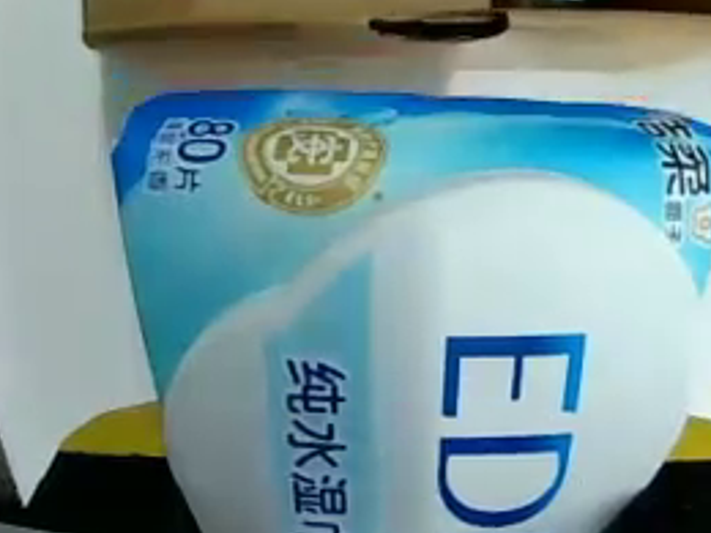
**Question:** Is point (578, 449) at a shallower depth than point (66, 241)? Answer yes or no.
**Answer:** Yes.

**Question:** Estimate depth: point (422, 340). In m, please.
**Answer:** About 0.067 meters.

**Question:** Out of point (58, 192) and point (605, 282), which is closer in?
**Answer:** Point (605, 282).

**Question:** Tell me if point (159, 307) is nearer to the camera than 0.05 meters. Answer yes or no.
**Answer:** No.

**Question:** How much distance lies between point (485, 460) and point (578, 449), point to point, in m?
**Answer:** About 0.012 meters.

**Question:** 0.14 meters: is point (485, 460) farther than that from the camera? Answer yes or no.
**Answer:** No.

